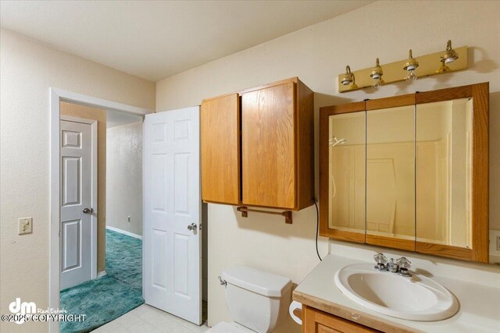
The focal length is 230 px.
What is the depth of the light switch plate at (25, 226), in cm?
165.3
